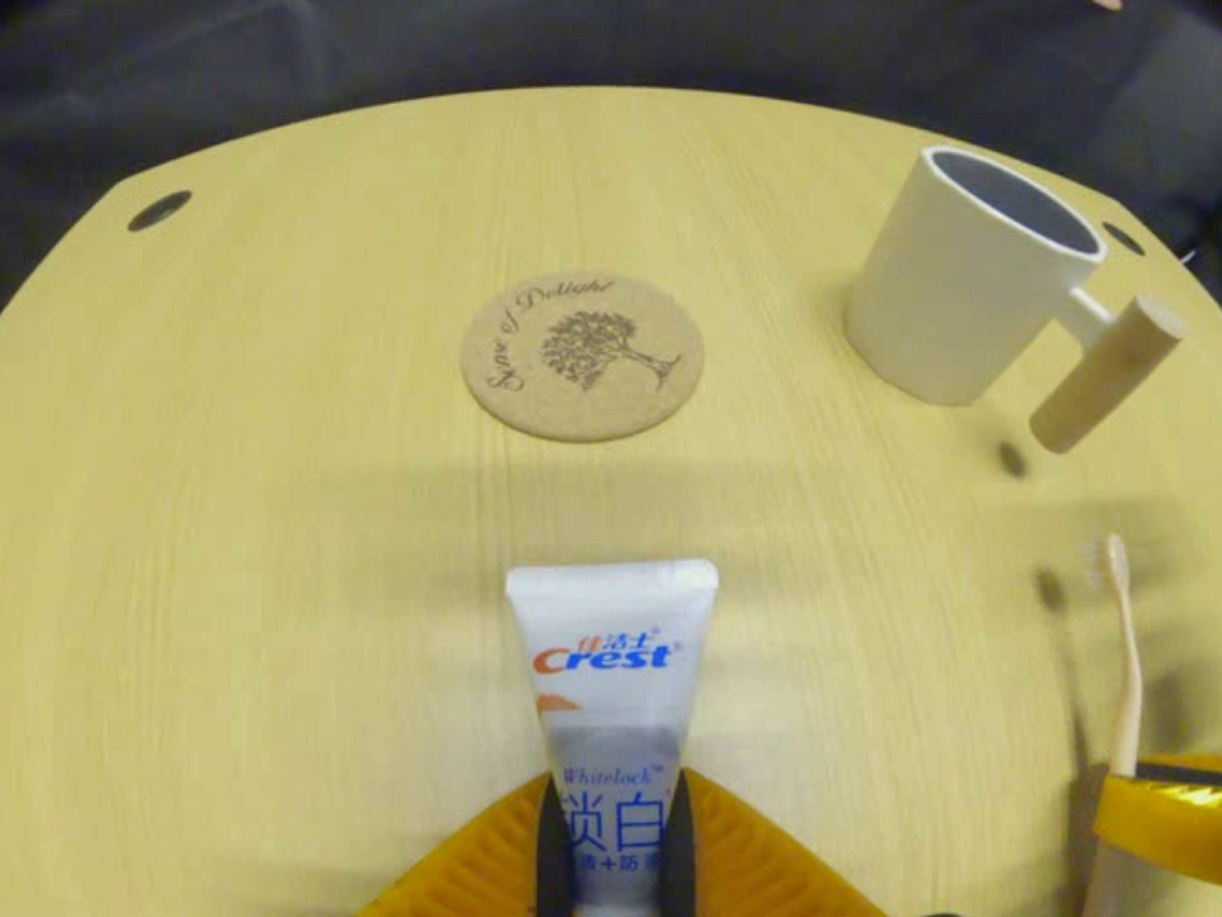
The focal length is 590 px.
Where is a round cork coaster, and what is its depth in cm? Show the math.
Pixel: (580, 349)
Edges: (461, 356), (702, 356)
Size in pixels = 702 - 461 = 241 px
Physical size ≈ 10.2 cm
Distance from the camera = focal length * physical size / size in pixels = 590 * 10.2 / 241 = 25.0 cm
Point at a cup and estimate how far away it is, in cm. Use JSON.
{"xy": [982, 256], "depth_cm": 16.4}
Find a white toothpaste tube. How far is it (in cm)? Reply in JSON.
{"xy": [611, 617], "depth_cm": 11.6}
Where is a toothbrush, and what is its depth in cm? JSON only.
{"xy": [1113, 543], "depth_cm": 16.7}
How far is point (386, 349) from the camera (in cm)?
23.8
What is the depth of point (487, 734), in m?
0.176
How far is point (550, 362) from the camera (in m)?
0.232
